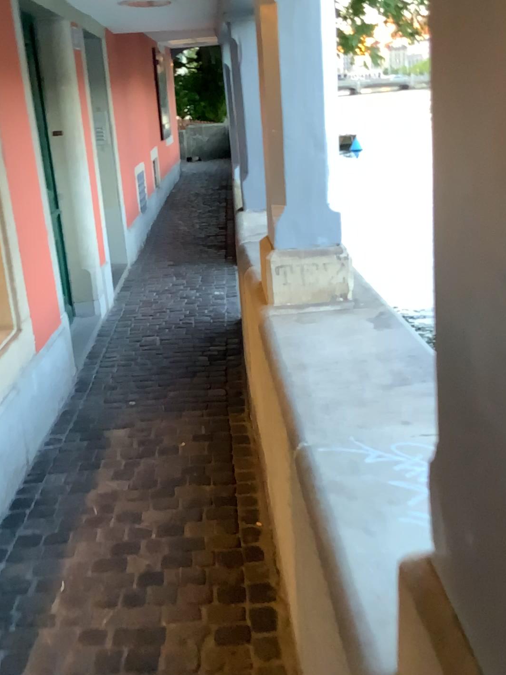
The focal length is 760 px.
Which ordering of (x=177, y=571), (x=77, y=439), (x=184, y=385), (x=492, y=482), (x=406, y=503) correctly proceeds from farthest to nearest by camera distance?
1. (x=184, y=385)
2. (x=77, y=439)
3. (x=177, y=571)
4. (x=406, y=503)
5. (x=492, y=482)

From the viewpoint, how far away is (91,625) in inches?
83.5

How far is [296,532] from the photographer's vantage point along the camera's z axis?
1776 millimetres

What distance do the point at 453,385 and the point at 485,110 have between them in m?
0.25

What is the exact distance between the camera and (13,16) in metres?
3.44

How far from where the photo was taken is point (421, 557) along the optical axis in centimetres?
90

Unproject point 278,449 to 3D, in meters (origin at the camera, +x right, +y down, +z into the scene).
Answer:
(0.06, 0.28, 1.91)

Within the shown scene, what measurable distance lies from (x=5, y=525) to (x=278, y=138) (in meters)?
1.63

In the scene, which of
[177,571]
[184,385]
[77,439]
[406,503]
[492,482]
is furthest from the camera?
[184,385]

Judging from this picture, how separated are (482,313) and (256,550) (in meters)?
1.98

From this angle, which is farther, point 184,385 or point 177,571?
point 184,385

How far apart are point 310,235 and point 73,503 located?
1.31m

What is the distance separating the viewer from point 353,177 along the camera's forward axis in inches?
97.3

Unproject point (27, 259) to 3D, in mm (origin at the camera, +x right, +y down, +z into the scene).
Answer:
(-995, -341, 3297)

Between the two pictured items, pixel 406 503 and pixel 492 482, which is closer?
pixel 492 482

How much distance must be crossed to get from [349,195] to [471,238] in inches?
75.9

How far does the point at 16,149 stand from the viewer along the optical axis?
128 inches

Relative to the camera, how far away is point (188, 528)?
2587mm

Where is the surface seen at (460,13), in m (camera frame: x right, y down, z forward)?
(0.16, -0.24, 0.57)

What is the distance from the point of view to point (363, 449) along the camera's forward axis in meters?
1.50

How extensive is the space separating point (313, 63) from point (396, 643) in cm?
181

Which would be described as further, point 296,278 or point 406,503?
point 296,278

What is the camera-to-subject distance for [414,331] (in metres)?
2.14
